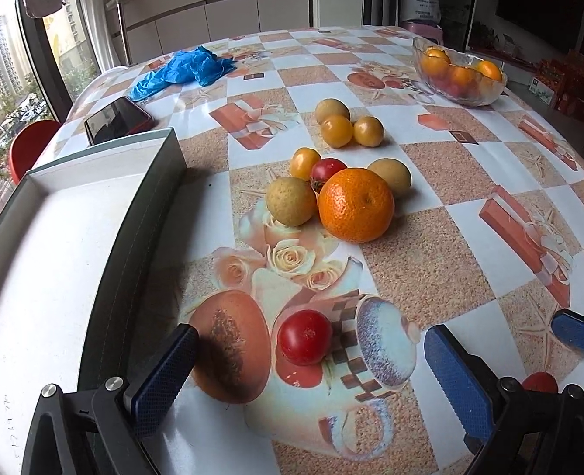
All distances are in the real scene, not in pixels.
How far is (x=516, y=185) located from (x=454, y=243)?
4.10 inches

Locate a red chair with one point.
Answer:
(30,147)

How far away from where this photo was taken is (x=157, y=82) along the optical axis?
30.9 centimetres

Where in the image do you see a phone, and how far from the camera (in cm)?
(117,120), 25.3 cm

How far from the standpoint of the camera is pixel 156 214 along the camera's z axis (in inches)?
5.88

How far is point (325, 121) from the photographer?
0.177 meters

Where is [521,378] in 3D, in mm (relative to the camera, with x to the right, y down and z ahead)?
(113, 69, 82)

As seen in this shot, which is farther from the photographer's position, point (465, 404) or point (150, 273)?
point (150, 273)

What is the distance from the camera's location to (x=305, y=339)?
0.096m

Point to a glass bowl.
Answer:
[460,73]

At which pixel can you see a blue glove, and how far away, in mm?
[185,68], 280 mm

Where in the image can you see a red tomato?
(327, 170)

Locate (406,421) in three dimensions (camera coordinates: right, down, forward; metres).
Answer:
(0.046, 0.075, 0.085)

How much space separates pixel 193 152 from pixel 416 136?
18.1 cm

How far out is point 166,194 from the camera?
16.2 centimetres

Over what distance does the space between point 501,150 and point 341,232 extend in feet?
0.661

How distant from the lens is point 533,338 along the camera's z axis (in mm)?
93

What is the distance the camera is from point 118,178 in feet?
0.623

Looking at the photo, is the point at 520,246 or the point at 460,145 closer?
the point at 520,246

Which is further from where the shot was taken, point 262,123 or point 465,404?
point 262,123

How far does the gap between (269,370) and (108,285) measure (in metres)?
0.082

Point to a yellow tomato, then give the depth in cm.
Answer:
(304, 163), 15.6 cm

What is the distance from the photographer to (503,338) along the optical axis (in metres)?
0.097
